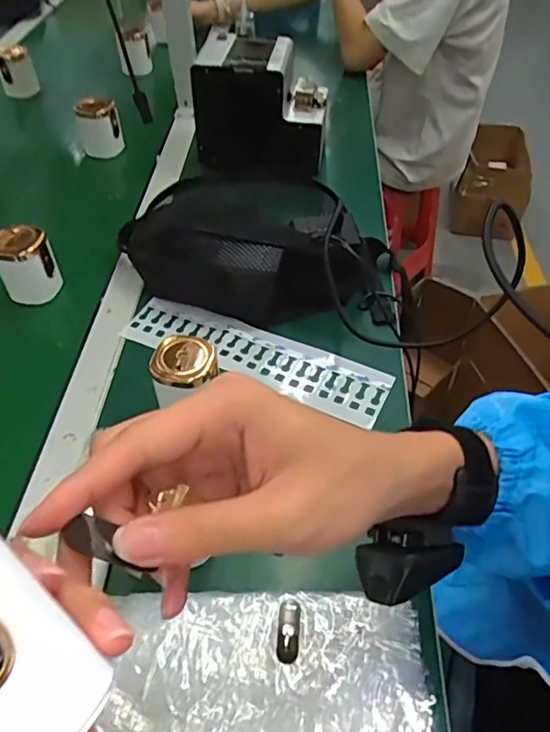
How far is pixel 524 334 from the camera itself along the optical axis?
46.62 inches

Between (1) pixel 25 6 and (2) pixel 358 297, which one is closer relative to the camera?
(2) pixel 358 297

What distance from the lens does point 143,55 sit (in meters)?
1.112

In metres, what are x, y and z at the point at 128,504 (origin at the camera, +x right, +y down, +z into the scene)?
(-0.059, 0.056, 0.229)

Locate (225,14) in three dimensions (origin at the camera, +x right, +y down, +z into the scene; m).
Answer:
(-0.114, -0.808, 1.294)

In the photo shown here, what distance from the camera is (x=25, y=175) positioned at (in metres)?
1.168

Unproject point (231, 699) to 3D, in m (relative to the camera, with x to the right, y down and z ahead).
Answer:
(-0.028, 0.210, 0.358)

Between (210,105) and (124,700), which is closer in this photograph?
(124,700)

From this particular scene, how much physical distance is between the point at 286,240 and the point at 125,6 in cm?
149.8

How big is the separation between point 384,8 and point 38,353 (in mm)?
899

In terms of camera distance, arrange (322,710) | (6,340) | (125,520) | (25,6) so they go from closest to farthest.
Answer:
(125,520)
(322,710)
(6,340)
(25,6)

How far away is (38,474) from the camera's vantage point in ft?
1.645

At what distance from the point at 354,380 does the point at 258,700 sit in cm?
30.8

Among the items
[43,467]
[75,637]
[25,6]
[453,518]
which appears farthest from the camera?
[25,6]

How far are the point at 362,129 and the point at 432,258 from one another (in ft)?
3.307

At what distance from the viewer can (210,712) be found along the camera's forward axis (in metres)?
0.353

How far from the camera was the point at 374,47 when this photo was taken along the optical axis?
1149 millimetres

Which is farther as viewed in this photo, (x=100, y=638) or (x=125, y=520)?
(x=125, y=520)

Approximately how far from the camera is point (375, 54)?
3.858 feet

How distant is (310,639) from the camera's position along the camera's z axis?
38.3cm

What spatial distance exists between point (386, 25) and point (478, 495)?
106.6 centimetres

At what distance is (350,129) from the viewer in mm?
949

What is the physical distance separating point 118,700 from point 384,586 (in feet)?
0.629
